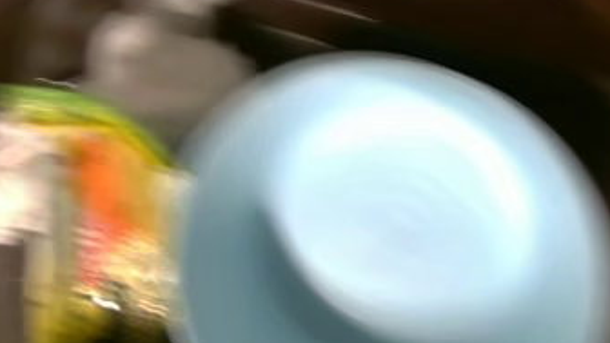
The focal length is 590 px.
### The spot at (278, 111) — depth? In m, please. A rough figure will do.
about 0.17 m

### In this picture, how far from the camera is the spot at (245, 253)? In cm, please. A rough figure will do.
about 20 cm

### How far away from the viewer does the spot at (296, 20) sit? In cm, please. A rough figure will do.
about 20 cm

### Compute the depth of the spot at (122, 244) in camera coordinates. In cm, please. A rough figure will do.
about 20 cm

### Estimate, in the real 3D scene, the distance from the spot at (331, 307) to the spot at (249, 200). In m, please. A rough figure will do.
about 0.05 m

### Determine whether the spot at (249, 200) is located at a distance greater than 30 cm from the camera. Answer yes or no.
no

